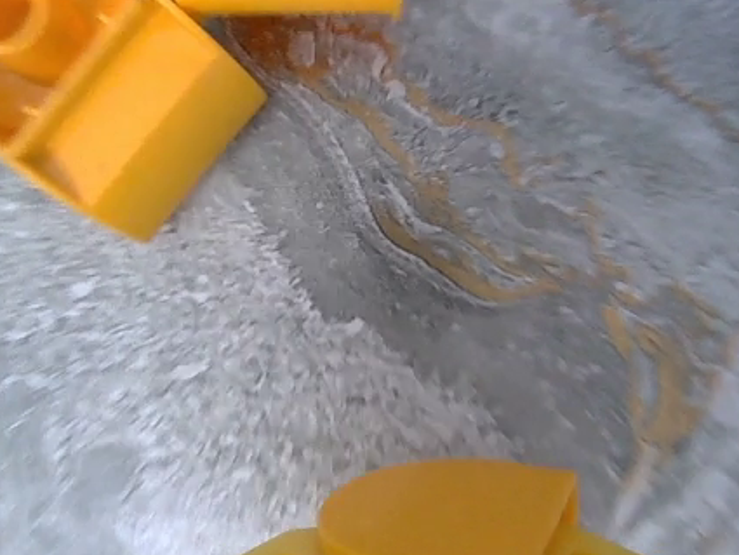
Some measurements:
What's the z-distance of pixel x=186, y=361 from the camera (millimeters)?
Pixel x=186, y=361 sits about 121 millimeters away.

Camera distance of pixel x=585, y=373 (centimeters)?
12.0 centimeters, roughly.

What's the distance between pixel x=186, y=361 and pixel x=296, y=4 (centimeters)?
Close to 6.2 centimeters.

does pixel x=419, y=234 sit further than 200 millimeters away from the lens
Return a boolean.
false

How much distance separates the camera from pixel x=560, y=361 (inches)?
It's roughly 4.7 inches from the lens.

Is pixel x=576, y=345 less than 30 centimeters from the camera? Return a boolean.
true

